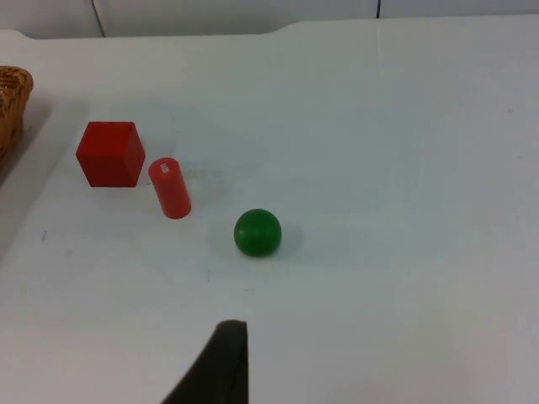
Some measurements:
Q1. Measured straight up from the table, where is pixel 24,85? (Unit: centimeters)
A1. 6.3 centimetres

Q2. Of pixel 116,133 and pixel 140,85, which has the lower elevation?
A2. pixel 140,85

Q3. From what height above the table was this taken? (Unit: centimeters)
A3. 38.8 centimetres

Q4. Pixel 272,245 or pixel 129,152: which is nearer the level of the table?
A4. pixel 272,245

